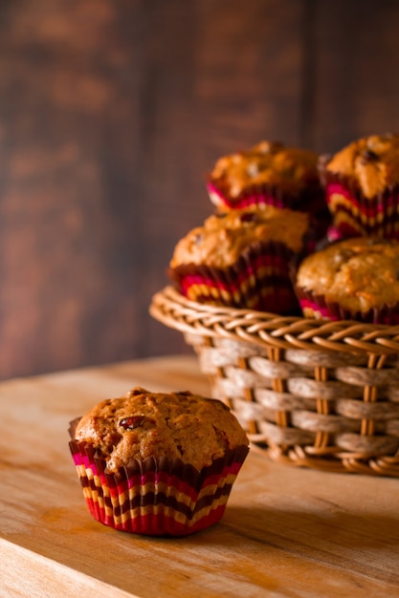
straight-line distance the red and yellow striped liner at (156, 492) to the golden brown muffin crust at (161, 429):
1 inch
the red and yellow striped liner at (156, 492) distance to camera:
20 inches
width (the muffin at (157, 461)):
3 inches
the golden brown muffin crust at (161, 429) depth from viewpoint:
20 inches
